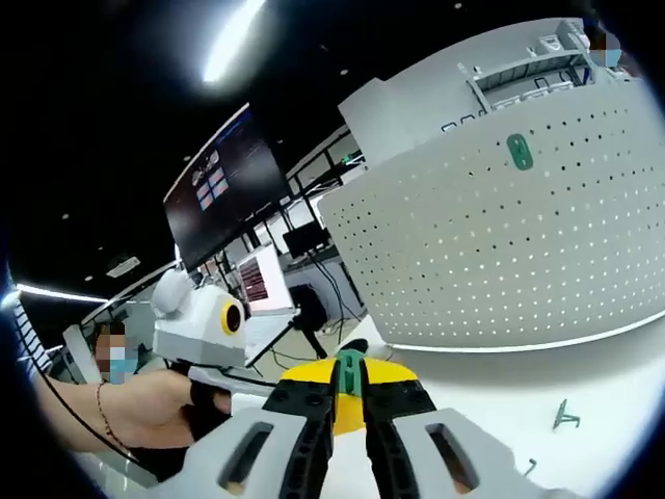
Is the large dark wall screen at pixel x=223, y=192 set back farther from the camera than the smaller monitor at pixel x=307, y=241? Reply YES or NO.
NO
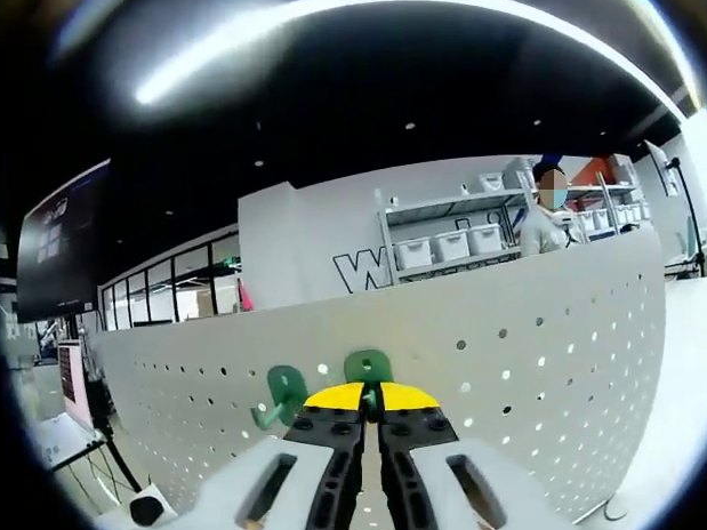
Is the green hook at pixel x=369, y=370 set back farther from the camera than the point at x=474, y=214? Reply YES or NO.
NO
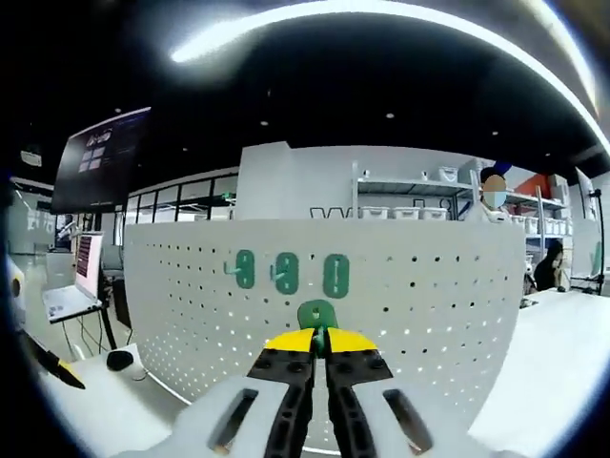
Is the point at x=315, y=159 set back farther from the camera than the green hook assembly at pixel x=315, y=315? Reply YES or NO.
YES
